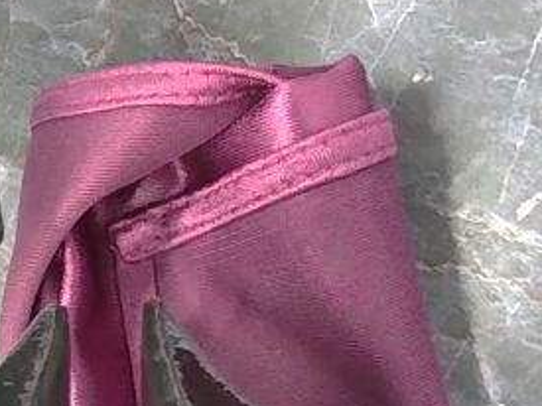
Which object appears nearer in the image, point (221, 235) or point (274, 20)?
point (221, 235)

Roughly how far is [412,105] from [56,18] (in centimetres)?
9.0

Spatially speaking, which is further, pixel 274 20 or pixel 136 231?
pixel 274 20

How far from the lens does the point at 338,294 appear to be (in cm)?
14.1

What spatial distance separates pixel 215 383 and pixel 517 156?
0.075 metres

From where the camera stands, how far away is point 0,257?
201 millimetres

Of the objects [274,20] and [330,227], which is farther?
[274,20]

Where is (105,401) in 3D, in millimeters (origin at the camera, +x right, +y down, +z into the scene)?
(-30, 36, 151)

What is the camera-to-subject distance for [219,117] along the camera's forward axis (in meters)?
0.140

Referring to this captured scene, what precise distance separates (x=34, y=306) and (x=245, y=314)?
0.038 m

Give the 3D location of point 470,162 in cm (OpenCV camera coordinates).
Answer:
(3.4, -0.7, 15.9)

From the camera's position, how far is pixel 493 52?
0.524 feet

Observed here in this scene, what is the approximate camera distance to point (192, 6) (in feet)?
0.613

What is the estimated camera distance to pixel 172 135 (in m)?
0.140

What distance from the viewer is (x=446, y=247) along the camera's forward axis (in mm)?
159

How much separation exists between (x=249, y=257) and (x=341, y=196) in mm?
18

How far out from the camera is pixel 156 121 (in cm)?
14.0

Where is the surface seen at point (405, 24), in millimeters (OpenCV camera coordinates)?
(24, -33, 167)

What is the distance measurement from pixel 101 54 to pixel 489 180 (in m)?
0.091

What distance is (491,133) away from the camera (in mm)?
158

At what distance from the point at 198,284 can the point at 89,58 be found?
79 mm
